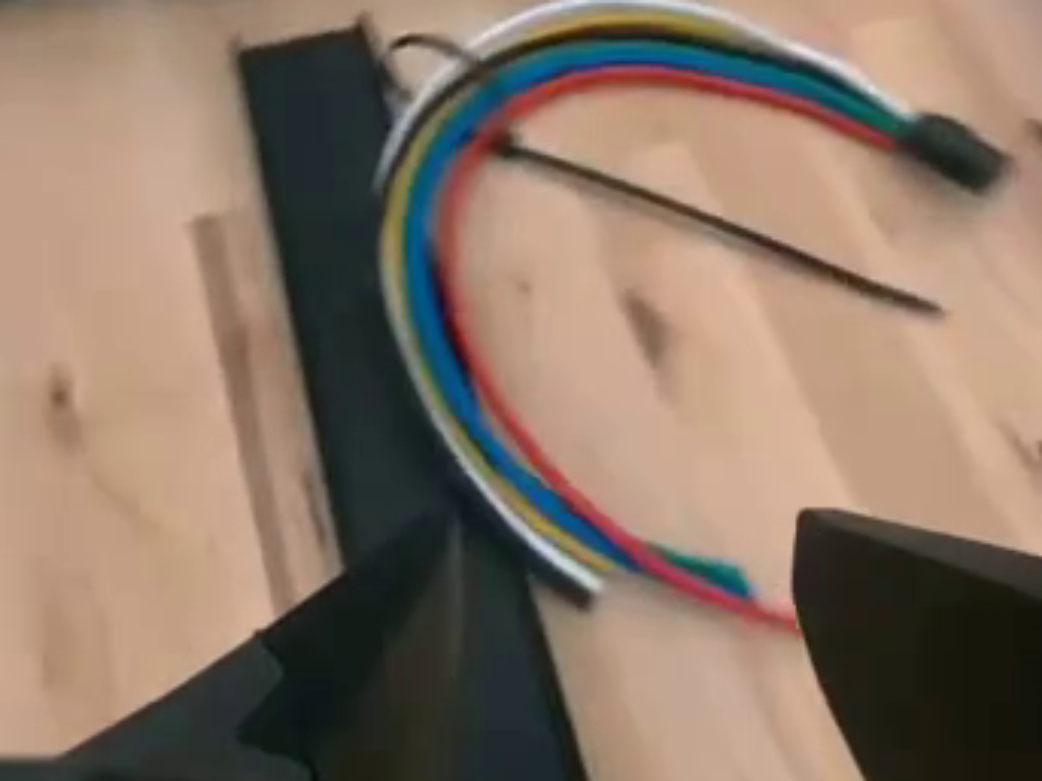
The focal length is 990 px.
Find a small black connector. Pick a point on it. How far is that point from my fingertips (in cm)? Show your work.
Where the fingertips would meet: pixel (628, 547), depth ≈ 10.9 cm
Small black connector: pixel (943, 144), depth ≈ 34.7 cm
Ahead = object depth - fingertip depth = 34.7 - 10.9 = 23.8 cm
Right of the fingertips ≈ 13.5 cm
Down from the fingertips ≈ -10.2 cm
Distance = √(ahead² + right² + down²) = √(23.8² + 13.5² + (-10.2)²) = 29.2 cm
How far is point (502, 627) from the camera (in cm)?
28.2
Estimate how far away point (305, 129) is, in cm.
35.2
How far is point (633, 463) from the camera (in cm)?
30.6
